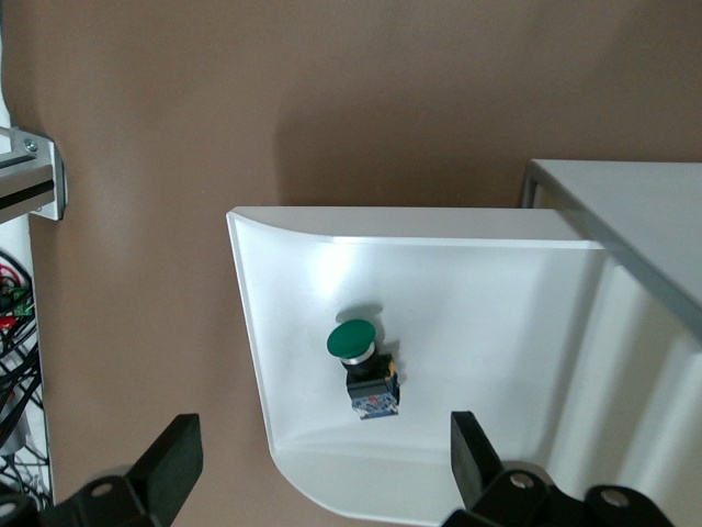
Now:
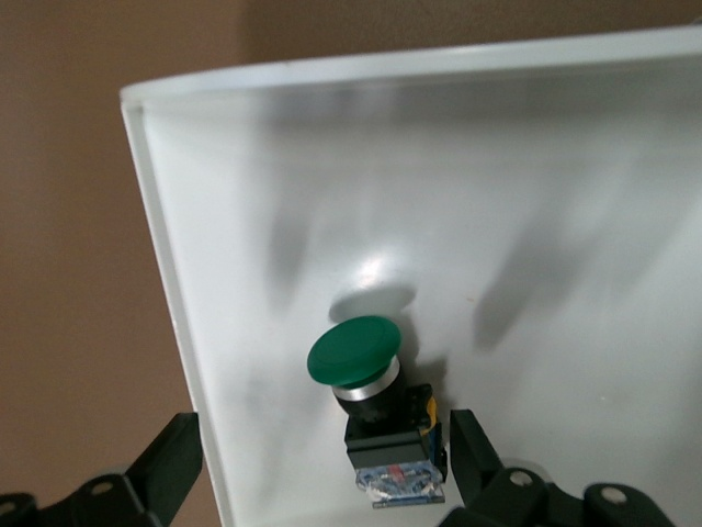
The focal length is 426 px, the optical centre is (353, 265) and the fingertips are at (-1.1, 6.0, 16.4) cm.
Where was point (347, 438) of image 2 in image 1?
[347, 383]
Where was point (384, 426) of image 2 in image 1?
[366, 376]
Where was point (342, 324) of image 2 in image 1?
[344, 324]
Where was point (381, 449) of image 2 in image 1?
[365, 388]
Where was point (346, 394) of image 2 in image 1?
[347, 361]
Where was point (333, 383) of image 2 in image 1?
[341, 356]
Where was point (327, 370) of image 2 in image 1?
[337, 350]
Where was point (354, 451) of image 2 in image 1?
[351, 390]
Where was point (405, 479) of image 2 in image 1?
[377, 403]
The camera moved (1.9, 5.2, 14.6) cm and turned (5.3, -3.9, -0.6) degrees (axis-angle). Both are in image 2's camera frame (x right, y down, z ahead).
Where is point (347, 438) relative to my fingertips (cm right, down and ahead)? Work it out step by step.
Same point in image 1: (347, 383)
Lens distortion: small
With the camera's turn undone = (347, 383) rotated by (-5.3, 3.9, 0.6) degrees = (375, 427)
Disparity in x = 375 − 347 = 28 px
Pixels from centre = 375 − 353 = 22 px
Depth = (focal length × move right − pixels from centre × move ahead) ÷ disparity = (426 × 1.9 − 22 × 14.6) ÷ 28 = (809.4 − 321.2) ÷ 28 = 488.2 ÷ 28 = 17.4 cm
Right of the camera = (x − centre x) × depth ÷ focal length = (347 − 353) × 17.4 ÷ 426 = -0.2 cm
Down from the camera = (y − centre y) × depth ÷ focal length = (438 − 265) × 17.4 ÷ 426 = 7.1 cm
From the fingertips = (right, down, depth) − fingertips = (-0.2, 7.1, 17.4) − (-1.1, 6.0, 16.4) = (0.9, 1.1, 1.0) cm
Is that point where the fingertips would close? maybe
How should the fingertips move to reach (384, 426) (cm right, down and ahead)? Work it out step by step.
Same point in image 1: (366, 376)
Lens distortion: small, but the point shifts too little to triangulate reliably
Depth ≈ 17.1 cm
Right of the camera = (x − centre x) × depth ÷ focal length = (384 − 353) × 17.1 ÷ 426 = 1.2 cm
Down from the camera = (y − centre y) × depth ÷ focal length = (426 − 265) × 17.1 ÷ 426 = 6.5 cm
From the fingertips = (right, down, depth) − fingertips = (1.2, 6.5, 17.1) − (-1.1, 6.0, 16.4) = (2.3, 0.5, 0.7) cm
Is that point where the fingertips would close? maybe
